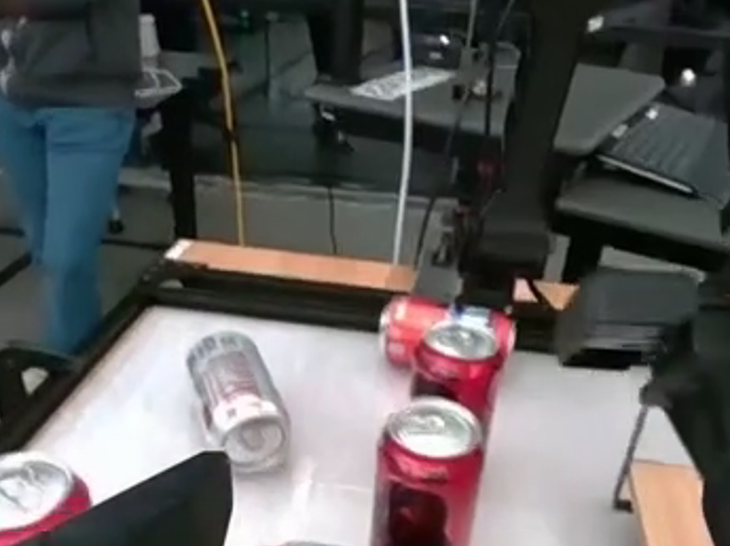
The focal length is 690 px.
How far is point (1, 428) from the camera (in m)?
0.531
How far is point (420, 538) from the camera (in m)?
0.410
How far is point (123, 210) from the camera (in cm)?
297.8
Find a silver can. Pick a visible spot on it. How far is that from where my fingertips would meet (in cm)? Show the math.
Where the fingertips would meet: pixel (463, 479), depth ≈ 11.0 cm
Silver can: pixel (246, 420), depth ≈ 50.1 cm
Ahead = object depth - fingertip depth = 50.1 - 11.0 = 39.1 cm
Right of the fingertips ≈ -12.2 cm
Down from the fingertips ≈ 2.5 cm
Distance = sqrt(ahead^2 + right^2 + down^2) = sqrt(39.1^2 + (-12.2)^2 + 2.5^2) = 41.0 cm
